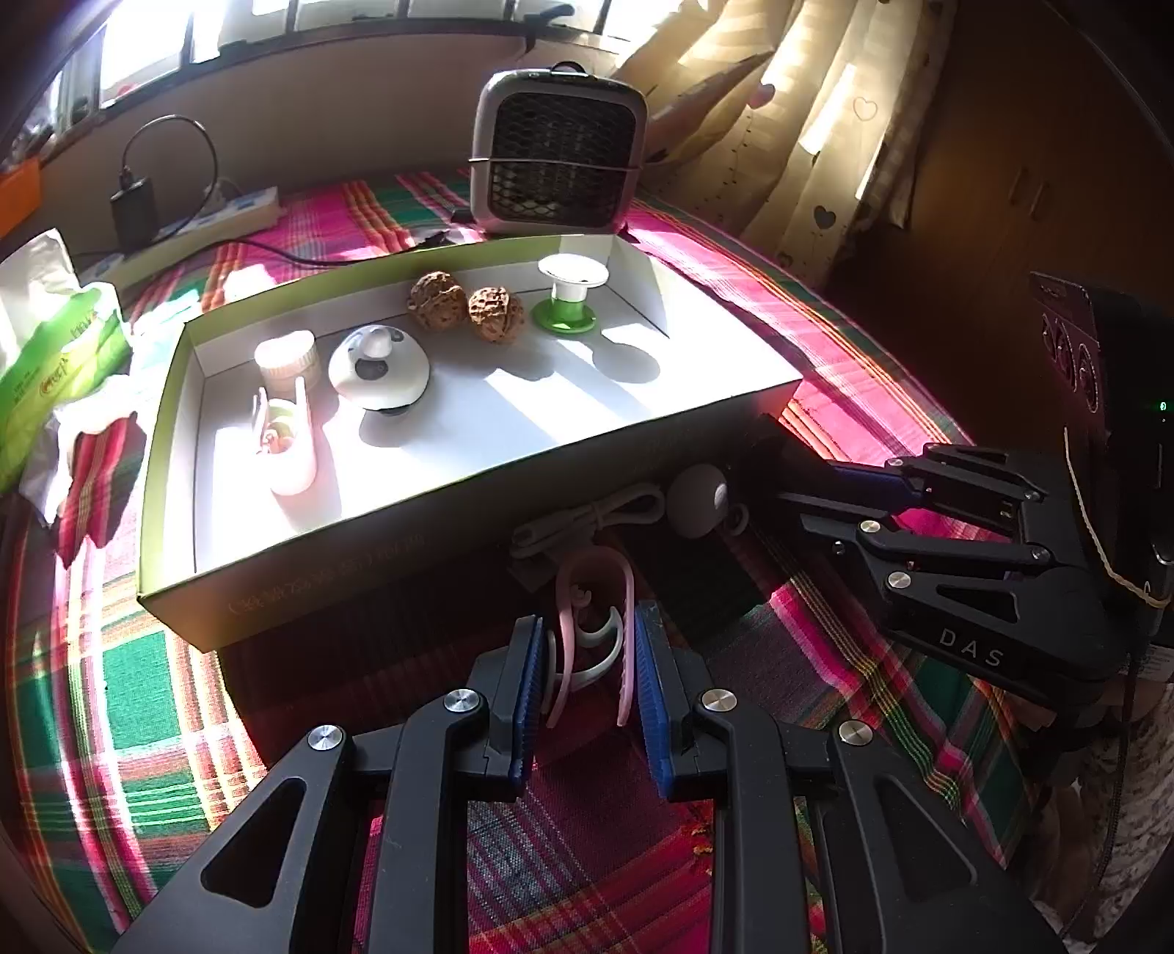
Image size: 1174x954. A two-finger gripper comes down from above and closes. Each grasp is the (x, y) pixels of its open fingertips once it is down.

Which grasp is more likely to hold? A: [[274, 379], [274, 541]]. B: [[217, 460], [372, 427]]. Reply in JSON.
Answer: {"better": "B", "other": "blocked"}

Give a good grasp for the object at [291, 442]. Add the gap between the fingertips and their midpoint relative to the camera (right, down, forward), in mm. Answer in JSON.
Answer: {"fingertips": [[237, 457], [343, 425]], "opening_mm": 45, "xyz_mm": [-110, -22, 140]}

